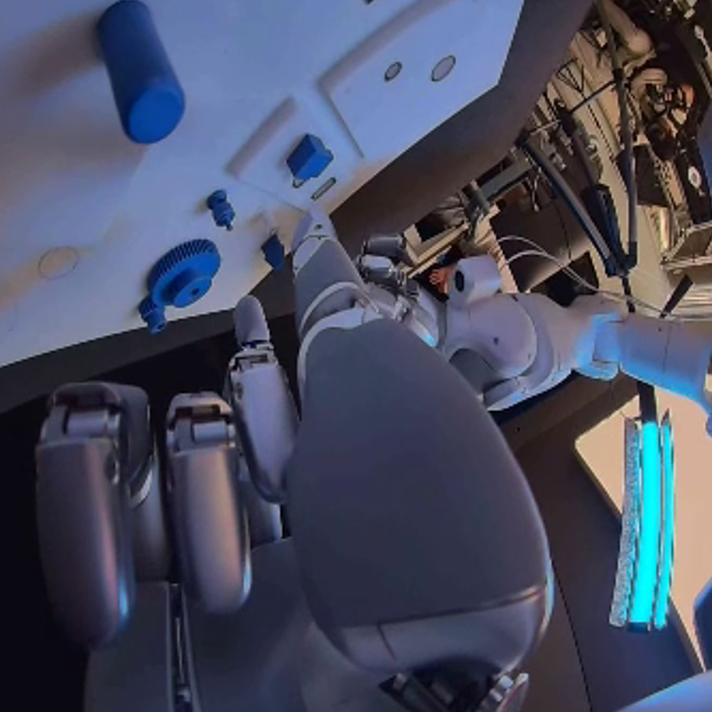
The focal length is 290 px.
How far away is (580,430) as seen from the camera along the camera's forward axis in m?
2.11

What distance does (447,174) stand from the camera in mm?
443

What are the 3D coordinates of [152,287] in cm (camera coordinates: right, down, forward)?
(-14.6, -4.1, 17.3)

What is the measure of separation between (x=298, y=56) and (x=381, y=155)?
0.14 metres

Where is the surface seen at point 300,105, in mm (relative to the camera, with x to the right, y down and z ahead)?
(-29, -113, 136)

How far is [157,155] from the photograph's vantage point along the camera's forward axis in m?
0.10

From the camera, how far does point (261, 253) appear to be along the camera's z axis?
11.10 inches

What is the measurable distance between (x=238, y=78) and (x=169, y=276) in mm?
125

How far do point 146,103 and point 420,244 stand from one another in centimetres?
165.4

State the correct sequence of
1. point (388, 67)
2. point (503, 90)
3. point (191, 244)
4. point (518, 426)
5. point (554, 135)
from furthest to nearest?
1. point (518, 426)
2. point (554, 135)
3. point (503, 90)
4. point (191, 244)
5. point (388, 67)

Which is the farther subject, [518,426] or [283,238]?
[518,426]

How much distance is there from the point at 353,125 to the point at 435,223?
64.62 inches

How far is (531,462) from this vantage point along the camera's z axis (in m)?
2.21

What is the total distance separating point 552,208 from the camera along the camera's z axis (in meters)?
1.15

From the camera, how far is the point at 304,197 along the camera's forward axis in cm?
22.3

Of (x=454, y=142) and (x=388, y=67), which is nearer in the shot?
(x=388, y=67)

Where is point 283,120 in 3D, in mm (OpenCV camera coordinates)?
(-38, -105, 136)

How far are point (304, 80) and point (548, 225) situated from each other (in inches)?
57.78

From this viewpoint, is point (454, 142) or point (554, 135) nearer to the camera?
point (454, 142)

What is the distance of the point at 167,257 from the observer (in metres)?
0.17

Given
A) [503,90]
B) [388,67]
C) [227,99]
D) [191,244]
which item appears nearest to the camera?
[227,99]

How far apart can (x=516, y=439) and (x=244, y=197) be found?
298.4 centimetres

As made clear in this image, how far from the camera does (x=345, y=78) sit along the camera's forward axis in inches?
5.16
